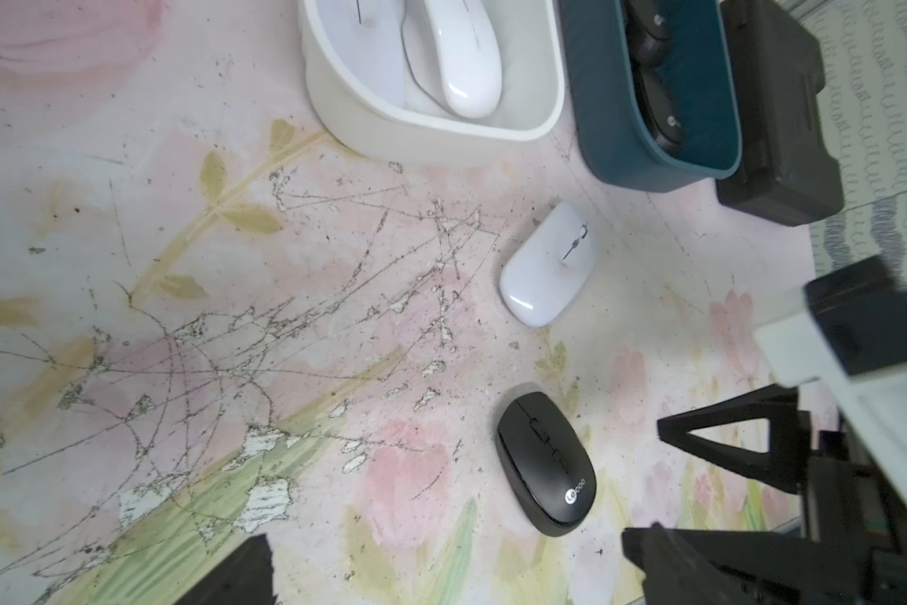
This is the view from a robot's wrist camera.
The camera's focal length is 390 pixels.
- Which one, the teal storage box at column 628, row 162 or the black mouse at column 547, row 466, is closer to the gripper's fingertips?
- The black mouse.
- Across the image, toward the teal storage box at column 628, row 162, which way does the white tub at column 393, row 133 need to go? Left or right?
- Right.
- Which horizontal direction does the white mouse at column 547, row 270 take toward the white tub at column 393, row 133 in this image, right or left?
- Left.
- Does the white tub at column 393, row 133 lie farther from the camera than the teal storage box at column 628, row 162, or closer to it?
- Closer.
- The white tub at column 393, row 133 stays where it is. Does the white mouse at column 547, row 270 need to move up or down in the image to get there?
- Up.
